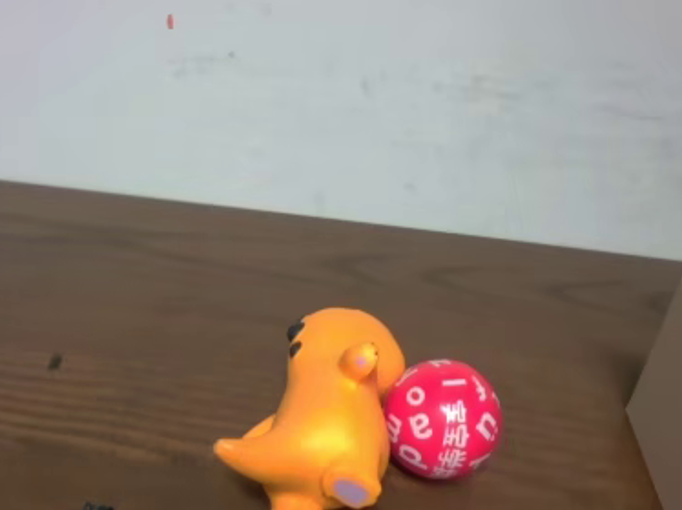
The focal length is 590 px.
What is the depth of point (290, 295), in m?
0.48
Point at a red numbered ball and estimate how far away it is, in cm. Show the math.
Position in the image: (444, 410)
Edge pixels: (442, 361), (442, 478)
Apparent span = 478 - 361 = 117 px
Real span ≈ 5.9 cm
Distance from the camera = focal length * real span / apparent span = 590 * 5.9 / 117 = 29.8 cm
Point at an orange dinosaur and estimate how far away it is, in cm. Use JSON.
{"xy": [312, 452], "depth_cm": 25.3}
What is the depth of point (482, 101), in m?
0.54
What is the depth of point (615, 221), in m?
0.60
